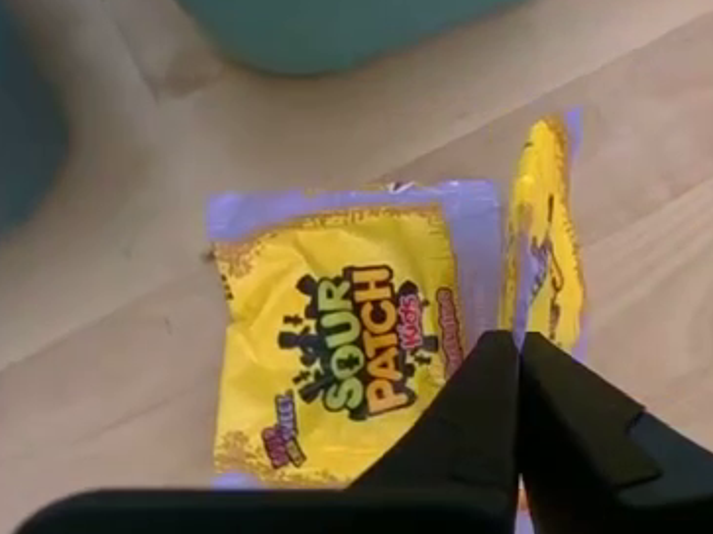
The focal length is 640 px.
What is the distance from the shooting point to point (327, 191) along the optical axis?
0.599 feet

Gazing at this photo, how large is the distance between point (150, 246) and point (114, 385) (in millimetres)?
37

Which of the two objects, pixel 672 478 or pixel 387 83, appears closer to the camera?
pixel 672 478

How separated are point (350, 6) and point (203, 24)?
4.1 centimetres

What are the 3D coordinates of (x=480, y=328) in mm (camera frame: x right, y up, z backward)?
(34, -17, -172)

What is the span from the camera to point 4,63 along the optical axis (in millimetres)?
129

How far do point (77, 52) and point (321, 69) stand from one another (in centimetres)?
6.8

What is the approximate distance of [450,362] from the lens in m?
0.17

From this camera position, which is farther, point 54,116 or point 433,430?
point 54,116

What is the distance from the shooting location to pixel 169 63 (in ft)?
0.61

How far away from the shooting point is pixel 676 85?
0.19 meters

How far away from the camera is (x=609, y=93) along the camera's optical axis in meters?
0.19

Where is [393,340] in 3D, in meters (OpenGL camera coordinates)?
(0.010, -0.019, -0.168)

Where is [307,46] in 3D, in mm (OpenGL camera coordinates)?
(-11, 54, -158)

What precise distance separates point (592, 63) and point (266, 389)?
0.14m

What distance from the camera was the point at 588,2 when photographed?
193 mm

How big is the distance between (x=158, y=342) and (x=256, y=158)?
0.06 meters

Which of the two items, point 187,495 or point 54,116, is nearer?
point 187,495

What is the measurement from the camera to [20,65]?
14.2cm

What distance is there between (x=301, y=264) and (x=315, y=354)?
0.02 meters

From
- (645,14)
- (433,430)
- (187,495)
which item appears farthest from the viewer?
(645,14)

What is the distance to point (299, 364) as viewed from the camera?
0.546ft

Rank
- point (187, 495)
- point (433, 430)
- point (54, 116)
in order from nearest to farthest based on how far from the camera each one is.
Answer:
1. point (187, 495)
2. point (433, 430)
3. point (54, 116)
